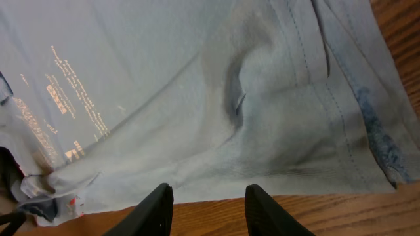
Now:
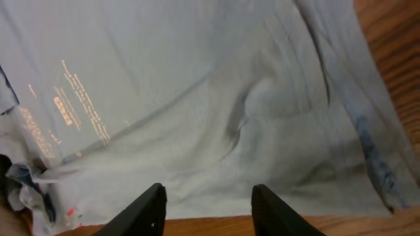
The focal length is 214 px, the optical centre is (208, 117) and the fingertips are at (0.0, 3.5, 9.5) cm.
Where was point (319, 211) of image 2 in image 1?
[318, 190]
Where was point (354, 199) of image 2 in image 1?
[354, 176]
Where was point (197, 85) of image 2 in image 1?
[190, 63]
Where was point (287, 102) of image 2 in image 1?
[284, 74]
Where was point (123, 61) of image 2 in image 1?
[112, 42]
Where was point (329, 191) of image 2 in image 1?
[329, 168]
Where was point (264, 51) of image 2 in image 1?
[258, 14]
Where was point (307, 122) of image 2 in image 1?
[306, 95]
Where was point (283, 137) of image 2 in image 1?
[281, 114]
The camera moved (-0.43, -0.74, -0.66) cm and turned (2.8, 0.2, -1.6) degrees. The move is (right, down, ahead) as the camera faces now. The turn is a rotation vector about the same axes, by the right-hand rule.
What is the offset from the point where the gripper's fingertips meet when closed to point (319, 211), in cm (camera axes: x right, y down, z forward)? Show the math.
In image 1: (318, 190)
Lens distortion: small
Without the rotation = (318, 190) rotated by (-2.8, -0.2, 1.6) degrees = (317, 205)
Shift in y = 205 − 211 = -6 px, too small to triangulate
Depth ≈ 14.4 cm
Right of the camera ≈ 7.6 cm
Down from the camera ≈ 6.4 cm
From the fingertips = (right, down, depth) − fingertips = (7.6, 6.4, 14.4) − (0.0, 3.5, 9.5) = (7.6, 2.9, 4.9) cm
Between the fingers? no
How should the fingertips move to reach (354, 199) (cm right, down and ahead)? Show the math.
In image 1: (354, 176)
Lens distortion: small
Without the rotation = (354, 176) rotated by (-2.8, -0.2, 1.6) degrees = (353, 191)
Shift in y = 191 − 199 = -8 px, too small to triangulate
Depth ≈ 13.0 cm
Right of the camera ≈ 9.0 cm
Down from the camera ≈ 5.1 cm
From the fingertips = (right, down, depth) − fingertips = (9.0, 5.1, 13.0) − (0.0, 3.5, 9.5) = (9.0, 1.6, 3.5) cm
Between the fingers? no
